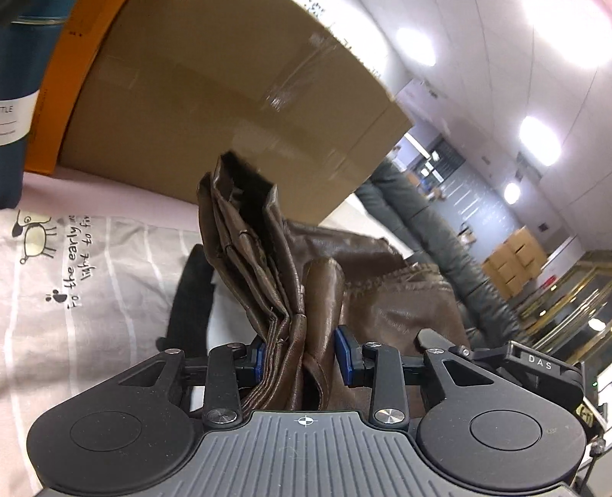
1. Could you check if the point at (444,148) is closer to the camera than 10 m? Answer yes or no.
yes
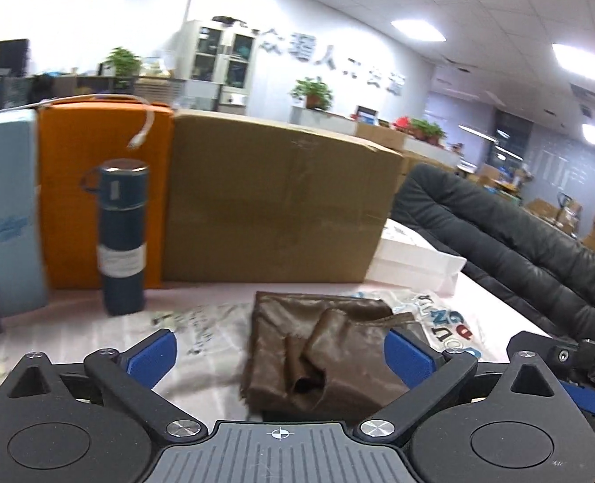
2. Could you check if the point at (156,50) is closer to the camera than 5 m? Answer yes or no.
yes
